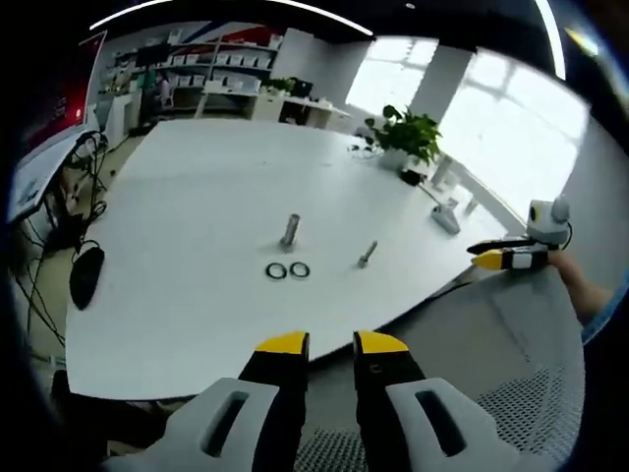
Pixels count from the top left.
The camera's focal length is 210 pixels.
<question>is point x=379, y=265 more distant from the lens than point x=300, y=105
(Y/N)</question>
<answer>N</answer>
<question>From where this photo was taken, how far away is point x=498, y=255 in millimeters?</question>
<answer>225mm</answer>
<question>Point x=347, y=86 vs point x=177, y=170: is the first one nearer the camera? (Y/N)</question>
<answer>N</answer>
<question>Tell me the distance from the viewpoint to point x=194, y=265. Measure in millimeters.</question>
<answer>280mm</answer>
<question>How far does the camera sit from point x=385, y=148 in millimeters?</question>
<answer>966mm</answer>
